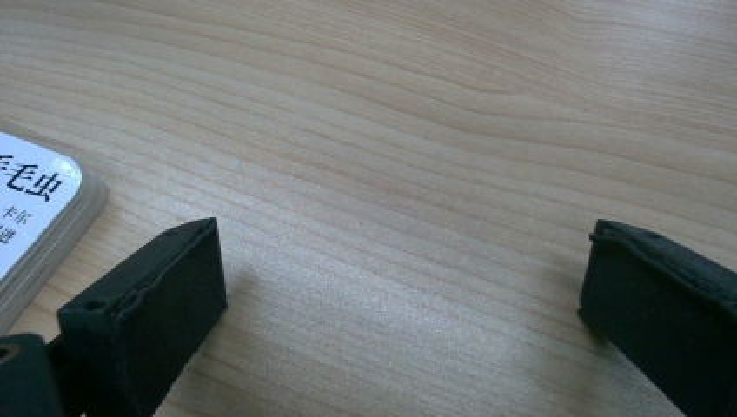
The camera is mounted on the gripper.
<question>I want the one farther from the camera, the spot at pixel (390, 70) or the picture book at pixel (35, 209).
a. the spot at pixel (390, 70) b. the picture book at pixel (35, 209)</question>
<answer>a</answer>
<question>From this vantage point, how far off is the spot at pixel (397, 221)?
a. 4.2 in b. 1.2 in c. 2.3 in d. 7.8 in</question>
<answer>a</answer>
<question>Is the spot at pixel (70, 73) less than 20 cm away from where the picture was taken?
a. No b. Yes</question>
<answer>b</answer>
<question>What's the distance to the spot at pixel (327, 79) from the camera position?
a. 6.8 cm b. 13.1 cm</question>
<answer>b</answer>
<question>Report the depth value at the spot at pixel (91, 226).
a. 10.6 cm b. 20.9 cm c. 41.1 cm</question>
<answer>a</answer>
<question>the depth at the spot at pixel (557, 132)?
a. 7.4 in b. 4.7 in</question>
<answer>b</answer>
